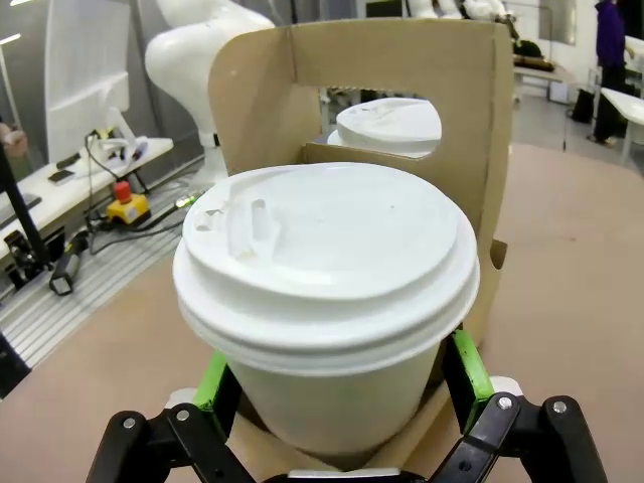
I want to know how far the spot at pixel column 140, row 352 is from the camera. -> Approximately 11.4 inches
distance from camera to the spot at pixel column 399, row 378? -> Approximately 3.4 inches
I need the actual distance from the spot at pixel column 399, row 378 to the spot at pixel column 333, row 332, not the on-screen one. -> Approximately 1.1 inches
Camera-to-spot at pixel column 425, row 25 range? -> Approximately 4.6 inches
